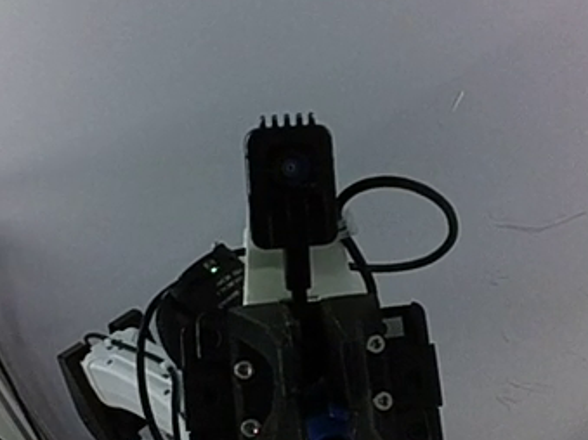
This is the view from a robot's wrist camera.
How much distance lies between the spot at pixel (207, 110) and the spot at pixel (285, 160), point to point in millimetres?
482 mm
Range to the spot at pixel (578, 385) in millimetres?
675 mm
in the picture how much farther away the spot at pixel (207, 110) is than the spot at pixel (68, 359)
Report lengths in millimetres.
190 mm
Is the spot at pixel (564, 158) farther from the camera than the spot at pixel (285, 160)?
yes
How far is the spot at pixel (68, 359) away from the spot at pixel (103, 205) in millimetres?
244 mm
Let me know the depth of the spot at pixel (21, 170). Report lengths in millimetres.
708 mm
